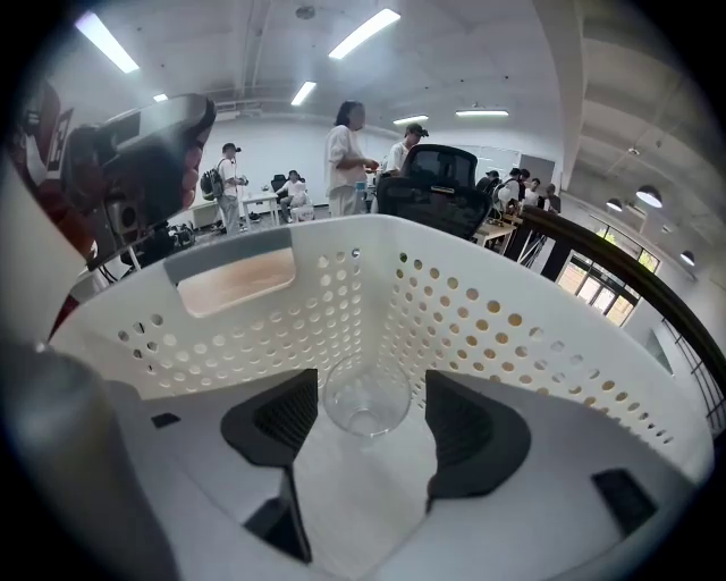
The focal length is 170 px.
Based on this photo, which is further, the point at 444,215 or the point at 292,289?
the point at 444,215

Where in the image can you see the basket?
(478, 305)

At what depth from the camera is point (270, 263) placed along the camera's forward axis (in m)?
0.521

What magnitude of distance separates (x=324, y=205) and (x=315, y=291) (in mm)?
6080

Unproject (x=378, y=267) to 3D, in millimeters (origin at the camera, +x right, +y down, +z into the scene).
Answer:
(10, -21, 162)

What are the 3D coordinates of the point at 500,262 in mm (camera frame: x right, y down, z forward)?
(78, -16, 87)

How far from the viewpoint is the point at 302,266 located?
122 mm

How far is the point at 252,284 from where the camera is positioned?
423 mm

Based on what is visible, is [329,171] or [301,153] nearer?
[329,171]

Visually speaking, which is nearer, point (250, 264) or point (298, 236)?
point (298, 236)

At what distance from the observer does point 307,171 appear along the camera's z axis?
4.544 meters

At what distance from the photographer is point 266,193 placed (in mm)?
2589

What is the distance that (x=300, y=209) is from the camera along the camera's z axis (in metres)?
0.440

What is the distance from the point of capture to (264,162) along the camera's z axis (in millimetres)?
3698

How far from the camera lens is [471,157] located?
0.511 meters

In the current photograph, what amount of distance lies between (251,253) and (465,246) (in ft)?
0.443

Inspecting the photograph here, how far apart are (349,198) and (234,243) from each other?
4.635ft

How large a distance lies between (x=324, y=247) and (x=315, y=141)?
6239mm
